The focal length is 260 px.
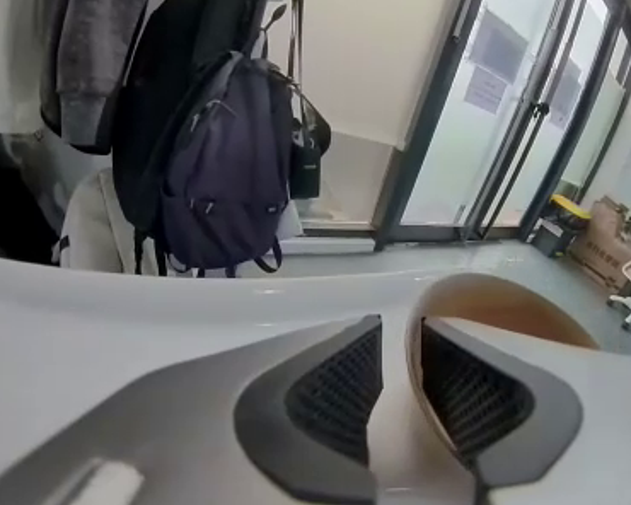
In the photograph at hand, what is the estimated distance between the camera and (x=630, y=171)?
1.269 metres

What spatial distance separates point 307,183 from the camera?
0.526 meters

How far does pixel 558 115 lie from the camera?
1.165 metres

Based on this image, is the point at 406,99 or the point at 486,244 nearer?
the point at 406,99

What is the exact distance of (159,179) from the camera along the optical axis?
0.407 meters

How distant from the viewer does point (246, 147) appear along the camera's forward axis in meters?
0.445

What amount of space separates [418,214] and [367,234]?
37.2 cm

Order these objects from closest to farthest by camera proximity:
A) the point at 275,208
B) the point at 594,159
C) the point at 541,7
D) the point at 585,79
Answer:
the point at 275,208
the point at 541,7
the point at 585,79
the point at 594,159

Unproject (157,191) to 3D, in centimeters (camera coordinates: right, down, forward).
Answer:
(-26.2, -8.7, 41.1)

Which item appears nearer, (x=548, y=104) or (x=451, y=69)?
(x=451, y=69)

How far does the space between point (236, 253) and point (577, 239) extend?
9.640 ft

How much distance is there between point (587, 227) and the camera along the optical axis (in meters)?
1.595

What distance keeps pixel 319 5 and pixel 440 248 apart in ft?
5.267

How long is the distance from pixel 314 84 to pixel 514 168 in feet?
4.927

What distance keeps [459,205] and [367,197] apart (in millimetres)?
739

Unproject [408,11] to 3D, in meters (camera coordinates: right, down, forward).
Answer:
(0.335, -1.039, 0.756)

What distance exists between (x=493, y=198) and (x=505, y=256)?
53.6 centimetres

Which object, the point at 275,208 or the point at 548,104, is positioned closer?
the point at 275,208

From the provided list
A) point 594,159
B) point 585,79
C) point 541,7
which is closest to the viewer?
point 541,7

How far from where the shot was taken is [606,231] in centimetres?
142.3

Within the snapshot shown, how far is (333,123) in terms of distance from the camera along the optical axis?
1073 mm

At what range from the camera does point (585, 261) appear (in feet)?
5.448

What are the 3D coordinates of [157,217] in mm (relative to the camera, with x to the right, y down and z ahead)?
(-271, -49, 435)
